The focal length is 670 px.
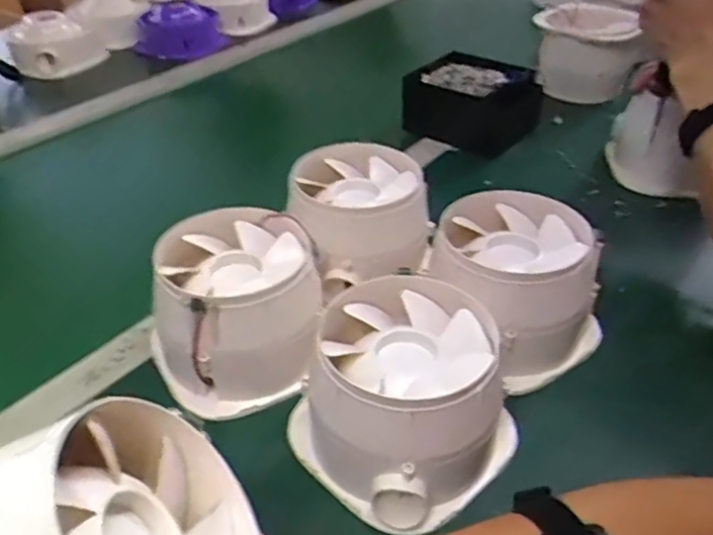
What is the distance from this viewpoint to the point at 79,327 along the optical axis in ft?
3.74

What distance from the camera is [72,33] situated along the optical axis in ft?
3.32

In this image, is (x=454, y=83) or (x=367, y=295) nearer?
(x=367, y=295)

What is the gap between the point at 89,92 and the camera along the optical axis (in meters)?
1.04

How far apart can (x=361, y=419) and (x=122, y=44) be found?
0.94m

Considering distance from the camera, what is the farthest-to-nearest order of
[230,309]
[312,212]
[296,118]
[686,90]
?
[296,118] > [686,90] > [312,212] > [230,309]

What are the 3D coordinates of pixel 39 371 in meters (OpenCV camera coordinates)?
(-0.535, 0.175, 1.122)

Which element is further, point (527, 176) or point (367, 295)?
point (527, 176)

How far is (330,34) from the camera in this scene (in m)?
1.33

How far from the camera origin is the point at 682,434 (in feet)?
1.98

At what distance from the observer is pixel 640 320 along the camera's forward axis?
57.6 cm

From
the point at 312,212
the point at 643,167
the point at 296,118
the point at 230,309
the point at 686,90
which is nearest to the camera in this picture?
the point at 230,309

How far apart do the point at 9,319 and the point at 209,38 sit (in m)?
0.56

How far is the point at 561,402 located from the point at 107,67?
0.83 metres

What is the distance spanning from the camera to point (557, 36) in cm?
88.8

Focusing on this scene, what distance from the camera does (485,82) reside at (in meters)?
0.80

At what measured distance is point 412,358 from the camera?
43.8 cm

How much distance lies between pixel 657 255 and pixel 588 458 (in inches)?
8.03

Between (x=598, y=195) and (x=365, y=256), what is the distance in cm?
30.8

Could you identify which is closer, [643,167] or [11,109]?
[643,167]

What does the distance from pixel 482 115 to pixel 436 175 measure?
9.3 centimetres

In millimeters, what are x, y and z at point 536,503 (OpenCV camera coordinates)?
(100, 131, 372)

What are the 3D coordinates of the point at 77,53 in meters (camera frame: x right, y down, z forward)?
(-0.423, -0.324, 1.009)
